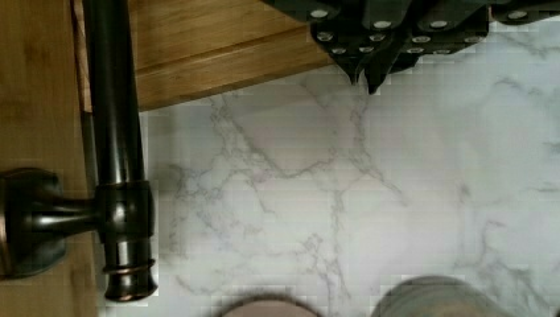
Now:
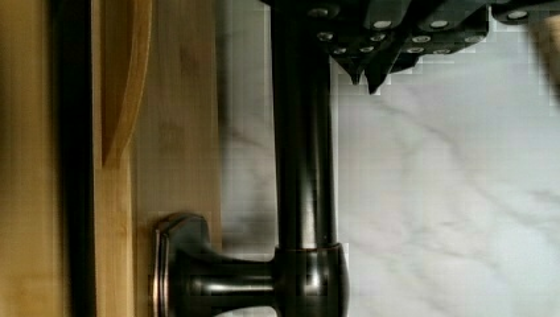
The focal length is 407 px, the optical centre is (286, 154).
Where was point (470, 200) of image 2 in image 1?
hidden
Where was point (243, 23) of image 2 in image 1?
out of view
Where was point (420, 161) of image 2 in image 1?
out of view
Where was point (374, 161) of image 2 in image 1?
out of view
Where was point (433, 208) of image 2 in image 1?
hidden
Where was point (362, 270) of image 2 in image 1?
out of view
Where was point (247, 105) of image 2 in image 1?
out of view
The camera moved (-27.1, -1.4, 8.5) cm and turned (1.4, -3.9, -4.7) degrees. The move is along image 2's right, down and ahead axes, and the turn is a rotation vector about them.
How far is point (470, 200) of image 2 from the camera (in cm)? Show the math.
Match in image 1: hidden, so can't triangulate
Estimated depth ≈ 22.7 cm
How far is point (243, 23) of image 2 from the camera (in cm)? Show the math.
Match in image 1: out of view, so can't triangulate
Estimated depth ≈ 24.5 cm
